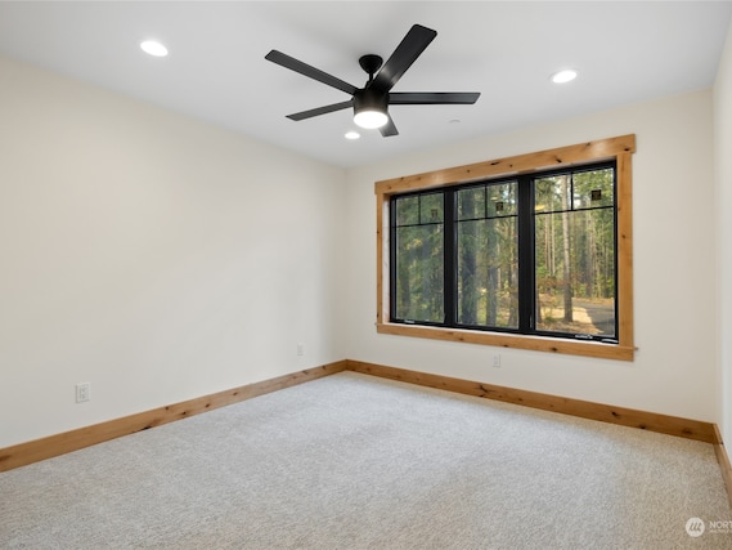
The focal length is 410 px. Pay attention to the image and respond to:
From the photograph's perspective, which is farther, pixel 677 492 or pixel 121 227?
pixel 121 227

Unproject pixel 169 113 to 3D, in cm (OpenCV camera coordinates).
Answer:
(-167, -136, 347)

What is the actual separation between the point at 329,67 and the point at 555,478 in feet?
9.66

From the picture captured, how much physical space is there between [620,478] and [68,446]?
3.59m

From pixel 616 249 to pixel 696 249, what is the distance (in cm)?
55

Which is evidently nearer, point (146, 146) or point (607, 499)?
point (607, 499)

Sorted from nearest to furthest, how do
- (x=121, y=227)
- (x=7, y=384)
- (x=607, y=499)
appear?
(x=607, y=499), (x=7, y=384), (x=121, y=227)

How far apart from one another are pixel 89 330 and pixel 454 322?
11.0ft

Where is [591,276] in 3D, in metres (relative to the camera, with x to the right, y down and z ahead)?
(2.02, 0.01, 3.65)

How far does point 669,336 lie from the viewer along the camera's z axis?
10.2 feet

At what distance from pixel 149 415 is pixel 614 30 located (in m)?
4.14

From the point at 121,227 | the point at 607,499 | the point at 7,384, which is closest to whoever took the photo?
the point at 607,499

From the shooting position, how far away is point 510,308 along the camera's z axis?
412cm

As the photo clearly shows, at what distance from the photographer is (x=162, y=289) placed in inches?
134

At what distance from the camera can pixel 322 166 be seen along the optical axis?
195 inches

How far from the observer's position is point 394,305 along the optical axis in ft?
16.5

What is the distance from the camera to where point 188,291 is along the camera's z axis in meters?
3.59

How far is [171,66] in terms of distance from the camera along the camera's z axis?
272 cm

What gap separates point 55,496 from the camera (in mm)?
2264

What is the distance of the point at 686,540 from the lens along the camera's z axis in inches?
73.4

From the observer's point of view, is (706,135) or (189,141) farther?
(189,141)

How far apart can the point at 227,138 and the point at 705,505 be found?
437 centimetres

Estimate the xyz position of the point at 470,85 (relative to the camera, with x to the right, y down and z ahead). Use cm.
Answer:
(76, -137, 296)
